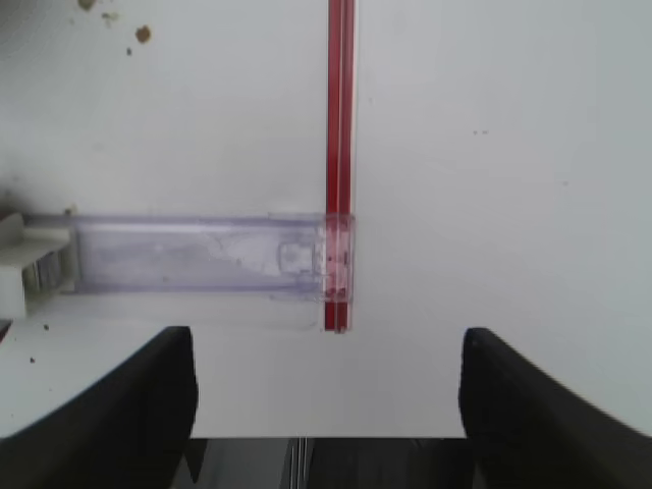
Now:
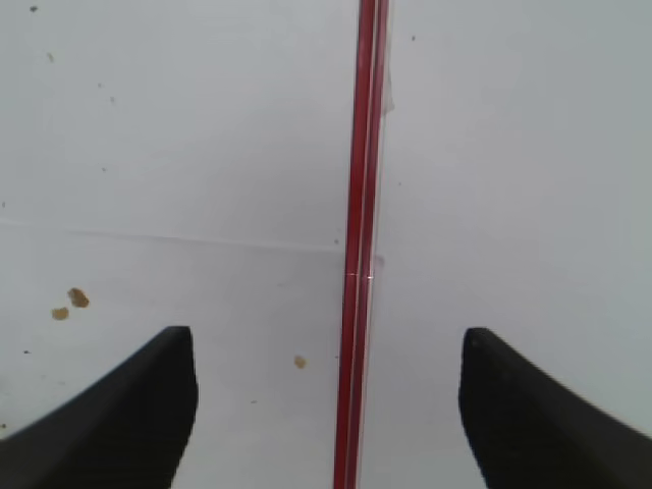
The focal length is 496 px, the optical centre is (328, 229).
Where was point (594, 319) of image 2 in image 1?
out of view
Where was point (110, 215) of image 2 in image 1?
out of view
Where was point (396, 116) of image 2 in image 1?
out of view
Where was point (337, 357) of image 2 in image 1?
out of view
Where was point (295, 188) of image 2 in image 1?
out of view
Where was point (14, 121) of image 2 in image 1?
out of view
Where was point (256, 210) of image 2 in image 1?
out of view
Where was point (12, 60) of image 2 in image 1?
out of view
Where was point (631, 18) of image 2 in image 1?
out of view
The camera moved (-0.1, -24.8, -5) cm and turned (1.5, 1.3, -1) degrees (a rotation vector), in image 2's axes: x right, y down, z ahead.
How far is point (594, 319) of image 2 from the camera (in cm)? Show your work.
Same point in image 1: out of view, so can't triangulate
Depth by eye ≈ 21.6 cm
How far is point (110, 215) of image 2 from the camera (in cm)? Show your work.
Same point in image 1: out of view, so can't triangulate
Depth by eye ≈ 19.6 cm
